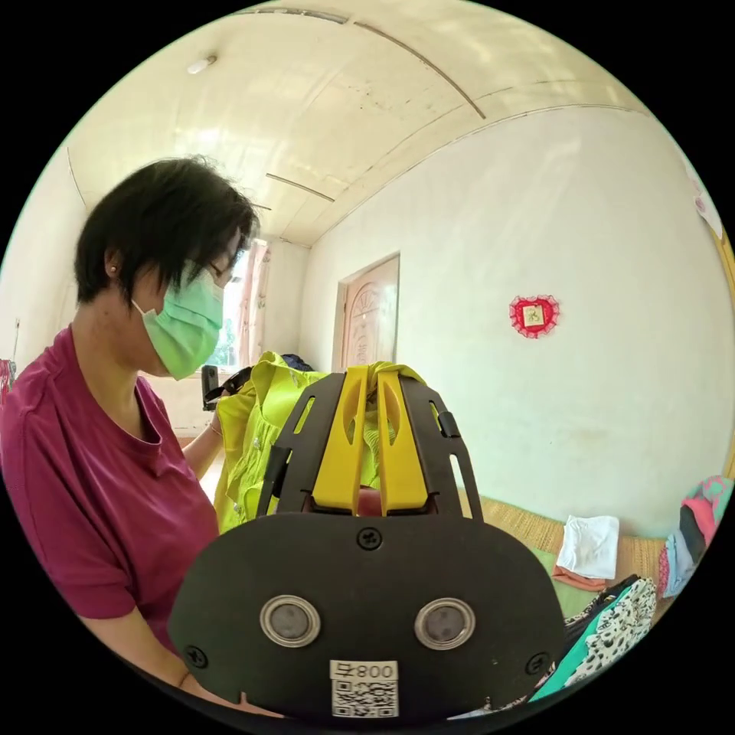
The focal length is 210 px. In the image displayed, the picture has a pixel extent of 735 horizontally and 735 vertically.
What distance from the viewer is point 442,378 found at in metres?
1.356

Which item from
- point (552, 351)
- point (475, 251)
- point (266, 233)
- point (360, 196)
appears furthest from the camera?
point (266, 233)

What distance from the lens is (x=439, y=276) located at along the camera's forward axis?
1.387m

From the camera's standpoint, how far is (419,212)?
150.8 centimetres

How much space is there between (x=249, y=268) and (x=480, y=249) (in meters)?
3.281

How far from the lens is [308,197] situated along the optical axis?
211.0 cm

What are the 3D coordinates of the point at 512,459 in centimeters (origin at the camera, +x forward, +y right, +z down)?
(94.7, 76.6, 45.5)

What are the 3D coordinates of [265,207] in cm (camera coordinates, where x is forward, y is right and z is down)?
(224.9, -147.2, -234.0)

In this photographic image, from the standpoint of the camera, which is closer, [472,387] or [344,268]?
[472,387]

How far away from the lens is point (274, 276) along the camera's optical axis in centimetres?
311.5

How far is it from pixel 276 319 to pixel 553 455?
369.4cm

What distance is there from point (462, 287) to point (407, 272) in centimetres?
55.2

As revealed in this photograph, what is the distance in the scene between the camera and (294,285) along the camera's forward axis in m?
3.330

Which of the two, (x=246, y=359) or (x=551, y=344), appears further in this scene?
(x=246, y=359)

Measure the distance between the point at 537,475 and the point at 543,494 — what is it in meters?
0.117

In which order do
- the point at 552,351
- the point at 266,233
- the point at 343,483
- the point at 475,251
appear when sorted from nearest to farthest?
the point at 343,483 → the point at 552,351 → the point at 475,251 → the point at 266,233

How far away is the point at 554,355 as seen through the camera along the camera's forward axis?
82.8 cm

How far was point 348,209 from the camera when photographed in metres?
2.345

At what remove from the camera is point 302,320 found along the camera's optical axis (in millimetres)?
3419

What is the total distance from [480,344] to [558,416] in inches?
23.33

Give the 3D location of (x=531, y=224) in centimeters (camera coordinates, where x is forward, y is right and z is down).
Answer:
(84.6, 94.4, -87.4)

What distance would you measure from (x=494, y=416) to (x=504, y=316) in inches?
22.24

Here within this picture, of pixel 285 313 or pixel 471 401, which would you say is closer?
pixel 471 401
